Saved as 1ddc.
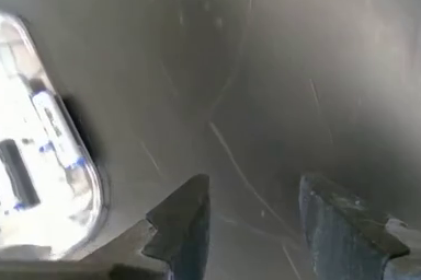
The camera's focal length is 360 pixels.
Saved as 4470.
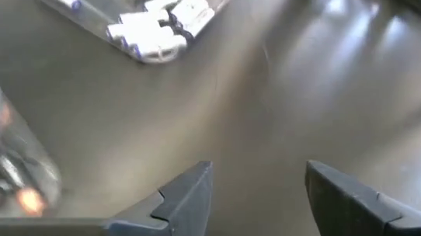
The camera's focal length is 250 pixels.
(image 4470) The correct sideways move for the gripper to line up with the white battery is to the left.
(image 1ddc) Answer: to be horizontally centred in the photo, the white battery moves right.
